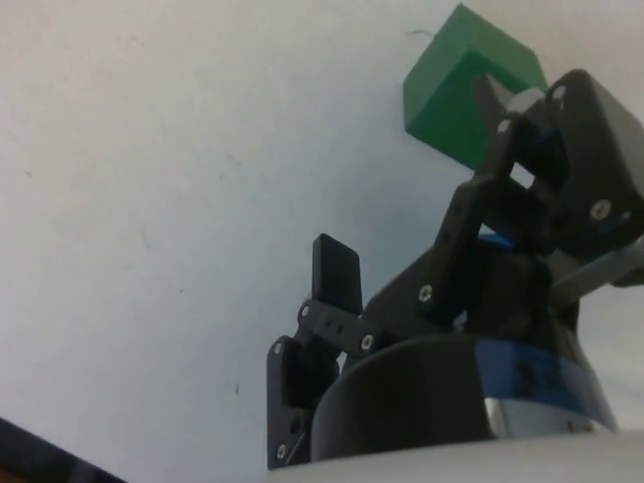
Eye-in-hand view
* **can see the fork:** Nope
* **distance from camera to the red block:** Not in view
